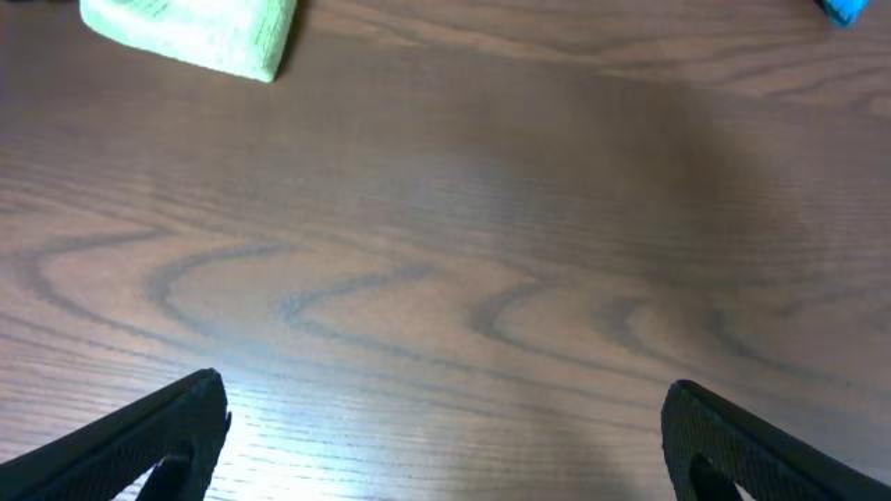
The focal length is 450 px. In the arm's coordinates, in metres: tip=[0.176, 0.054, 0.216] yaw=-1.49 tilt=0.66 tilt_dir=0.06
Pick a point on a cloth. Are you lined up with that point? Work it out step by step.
Cloth: pixel (224, 35)
Where the gripper would land, going straight down: (435, 373)
Offset right in the image ≈ -0.165 m
Offset up in the image ≈ 0.250 m
Image right, in the arm's axes = (cos(yaw), sin(yaw)) = (cos(-1.49), sin(-1.49)) = (0.081, -0.997)
Image up, in the arm's axes = (-sin(yaw), cos(yaw)) = (0.997, 0.081)
Move = offset right * image right + offset up * image up = -0.165 * (0.081, -0.997) + 0.250 * (0.997, 0.081) = (0.236, 0.185) m
Goal = tip + move = (0.176, 0.054) + (0.236, 0.185) = (0.412, 0.239) m
Length of the move = sqrt(0.236^2 + 0.185^2) = 0.300 m
Lined up (within 0.02 m)? 0.300 >= 0.02, so no
